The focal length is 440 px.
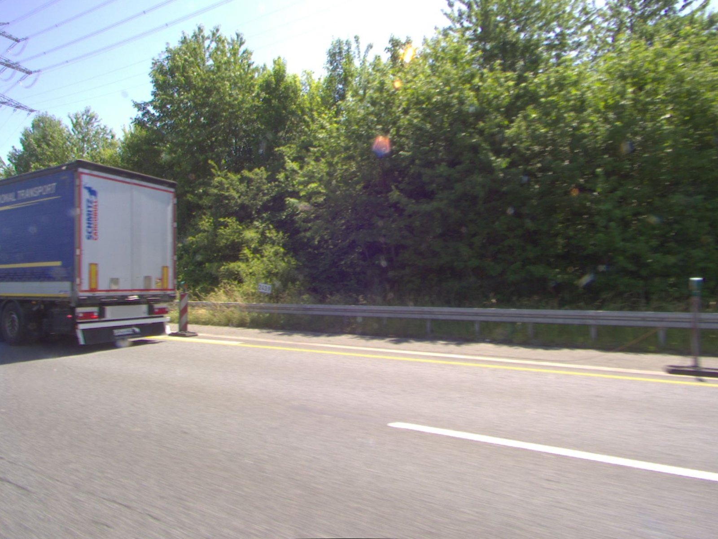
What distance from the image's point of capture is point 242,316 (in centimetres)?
1514

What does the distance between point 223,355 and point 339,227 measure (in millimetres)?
8628

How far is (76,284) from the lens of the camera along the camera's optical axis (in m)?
9.24

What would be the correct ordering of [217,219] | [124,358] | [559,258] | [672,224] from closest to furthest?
[124,358], [672,224], [559,258], [217,219]

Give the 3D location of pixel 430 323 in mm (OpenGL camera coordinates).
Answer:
(1974, -1435, -12234)

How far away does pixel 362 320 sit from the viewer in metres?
13.4

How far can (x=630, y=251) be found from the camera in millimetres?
11775

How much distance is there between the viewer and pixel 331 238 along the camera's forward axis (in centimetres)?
1828

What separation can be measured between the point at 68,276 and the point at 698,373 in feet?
39.0

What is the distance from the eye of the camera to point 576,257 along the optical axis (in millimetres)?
14318

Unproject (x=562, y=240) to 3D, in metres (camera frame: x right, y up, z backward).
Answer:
(6.03, 0.81, -13.29)

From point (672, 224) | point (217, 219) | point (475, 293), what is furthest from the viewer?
point (217, 219)

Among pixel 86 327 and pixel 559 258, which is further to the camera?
pixel 559 258

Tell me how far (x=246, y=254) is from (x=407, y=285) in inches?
275

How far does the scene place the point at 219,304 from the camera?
16.1m

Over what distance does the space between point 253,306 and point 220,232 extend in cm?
595

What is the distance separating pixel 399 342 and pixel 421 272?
283 inches

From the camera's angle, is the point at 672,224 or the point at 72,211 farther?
the point at 672,224

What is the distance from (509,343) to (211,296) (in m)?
11.5

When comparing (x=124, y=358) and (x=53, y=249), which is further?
(x=53, y=249)

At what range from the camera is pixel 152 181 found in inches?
402

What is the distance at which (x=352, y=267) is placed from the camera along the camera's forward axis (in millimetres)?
18534

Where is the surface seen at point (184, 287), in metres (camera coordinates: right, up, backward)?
(-4.47, -0.44, -11.12)
